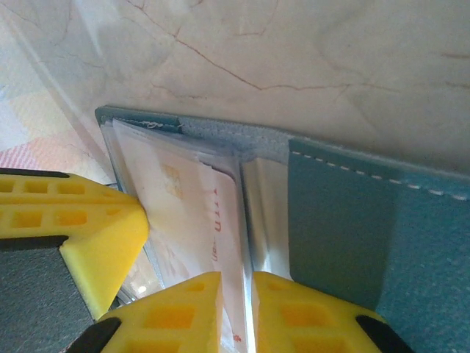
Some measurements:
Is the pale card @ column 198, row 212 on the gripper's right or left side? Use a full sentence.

With respect to the fingers, the pale card @ column 198, row 212 is located on the left.

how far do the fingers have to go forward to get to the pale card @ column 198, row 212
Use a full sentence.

In the gripper's forward direction, the gap from the tips to the pale card @ column 198, row 212 measures 0.009 metres.

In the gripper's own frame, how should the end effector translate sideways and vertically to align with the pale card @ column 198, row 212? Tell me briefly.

Move 0.012 metres left and 0.022 metres up.

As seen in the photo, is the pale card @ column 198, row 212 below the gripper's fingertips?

No.

